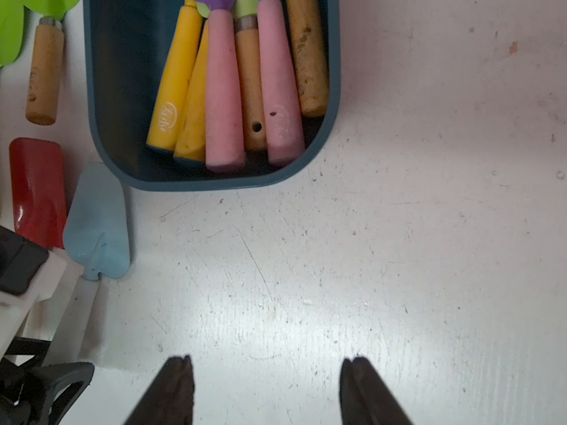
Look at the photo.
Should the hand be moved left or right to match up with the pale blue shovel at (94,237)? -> Left, that's it.
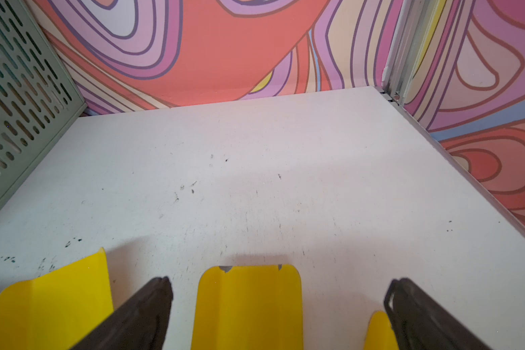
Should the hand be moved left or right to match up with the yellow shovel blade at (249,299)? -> Left, that's it.
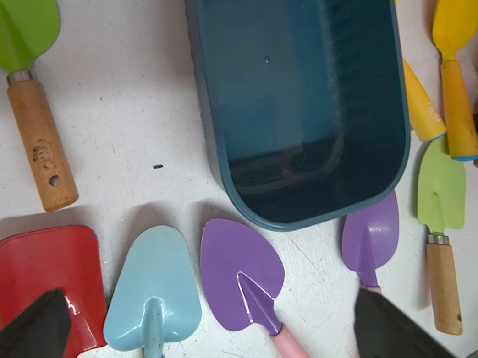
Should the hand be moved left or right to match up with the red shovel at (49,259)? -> Left, that's it.
